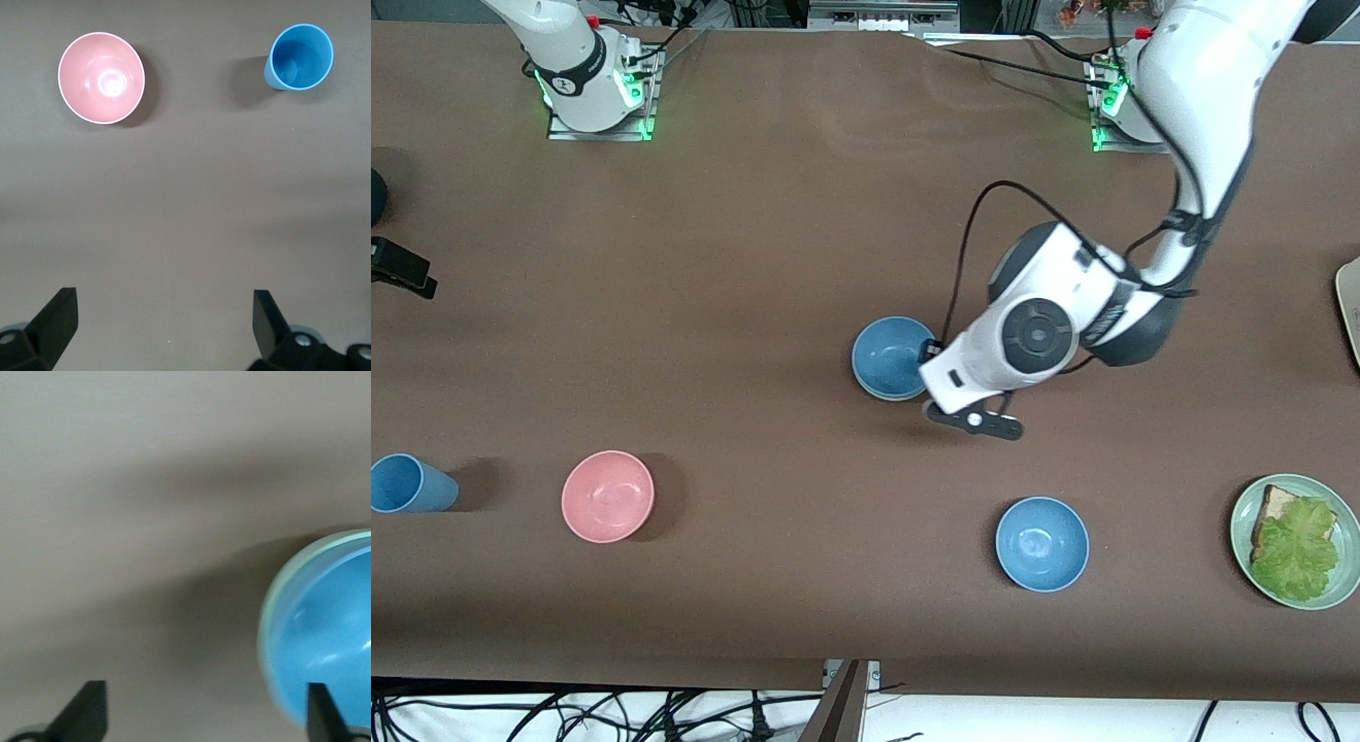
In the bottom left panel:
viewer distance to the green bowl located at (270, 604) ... 24.0 cm
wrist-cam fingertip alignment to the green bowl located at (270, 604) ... 3.5 cm to the right, 2.1 cm up
